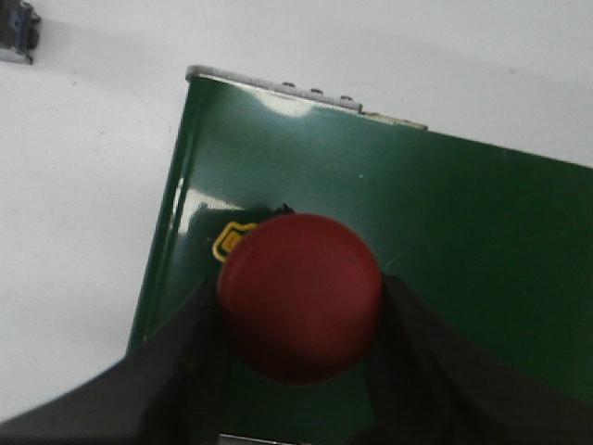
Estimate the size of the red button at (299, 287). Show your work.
Actual size ≈ 3.9 cm
Edges: (282, 216), (322, 379)
Apparent size = √((322 - 282)² + (379 - 216)²) = 168 px
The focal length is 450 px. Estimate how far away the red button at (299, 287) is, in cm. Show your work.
Distance from the camera = focal length · actual size / apparent size = 450 · 3.9 / 168 = 10.4 cm
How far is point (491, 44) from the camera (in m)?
0.296
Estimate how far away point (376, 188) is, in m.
0.211
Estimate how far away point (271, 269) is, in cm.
10.6
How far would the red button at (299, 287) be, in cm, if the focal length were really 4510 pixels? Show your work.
Distance from the camera = focal length · actual size / apparent size = 4510 · 3.9 / 168 = 104.7 cm
